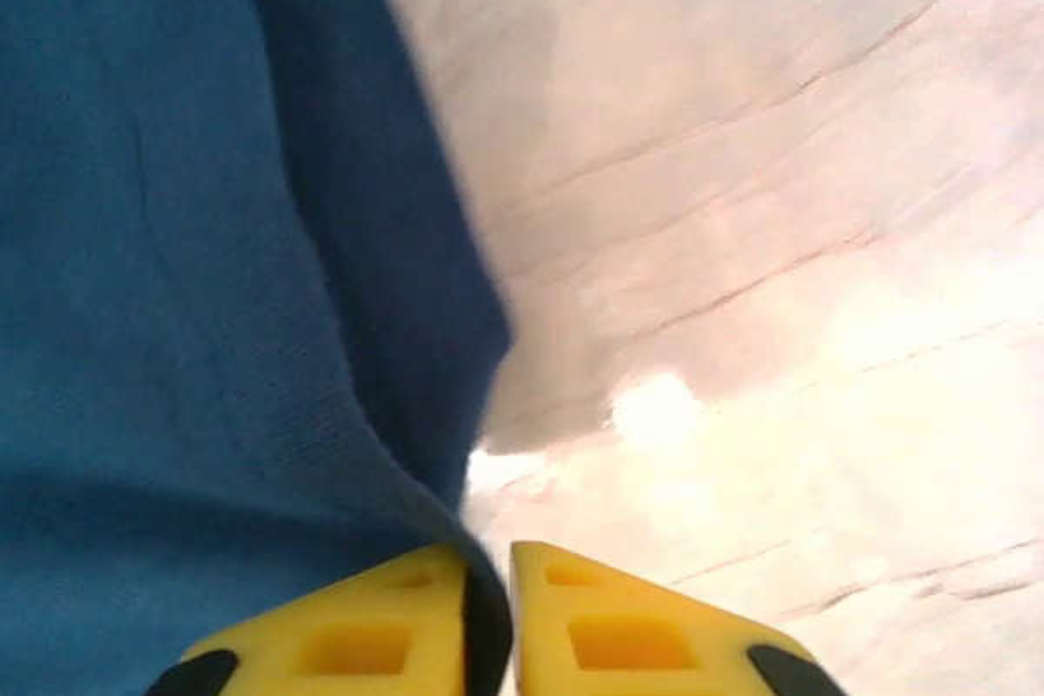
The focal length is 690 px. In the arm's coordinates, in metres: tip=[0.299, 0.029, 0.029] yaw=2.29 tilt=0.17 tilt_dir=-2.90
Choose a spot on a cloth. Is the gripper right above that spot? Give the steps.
Cloth: at (218, 326)
Going straight down, the gripper lands at: (479, 496)
Gap right in the picture ≈ -0.036 m
Gap up in the picture ≈ 0.032 m
Picture right, in the arm's axes = (cos(yaw), sin(yaw)) = (cos(2.29), sin(2.29)) = (-0.659, 0.752)
Picture up, in the arm's axes = (-sin(yaw), cos(yaw)) = (-0.752, -0.659)
Move = gap right * picture right + gap up * picture up = -0.036 * (-0.659, 0.752) + 0.032 * (-0.752, -0.659) = (0.000, -0.048) m
New position = tip + move = (0.299, 0.029) + (0.000, -0.048) = (0.299, -0.019) m
Distance to move = sqrt(0.000^2 + (-0.048)^2) = 0.048 m
Lined up (within 0.02 m)? 0.048 >= 0.02, so no
